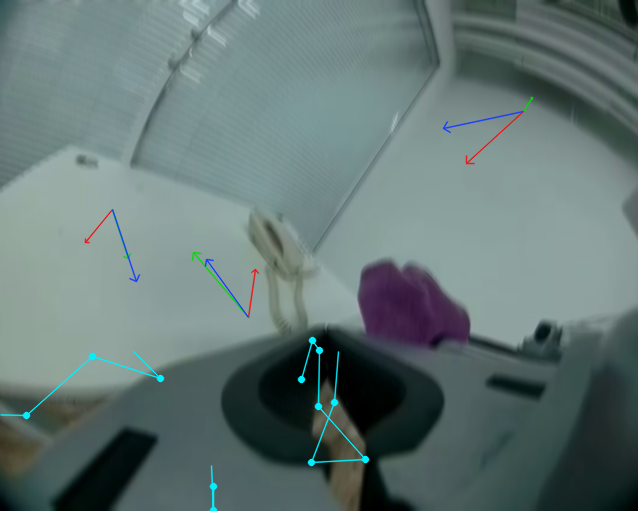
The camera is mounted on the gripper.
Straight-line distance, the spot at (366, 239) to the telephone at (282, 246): 79.0 cm.
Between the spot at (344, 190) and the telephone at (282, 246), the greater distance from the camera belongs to the spot at (344, 190).
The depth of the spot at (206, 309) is 25.3 cm.
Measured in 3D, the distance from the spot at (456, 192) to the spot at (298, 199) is 93.8 cm.
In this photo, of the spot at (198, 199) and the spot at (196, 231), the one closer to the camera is the spot at (196, 231).
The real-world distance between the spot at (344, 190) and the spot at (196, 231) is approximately 92.1 cm.
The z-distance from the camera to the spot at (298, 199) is 93.2 cm.
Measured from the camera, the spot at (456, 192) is 86.6 cm away.
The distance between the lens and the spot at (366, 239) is 112.7 cm.
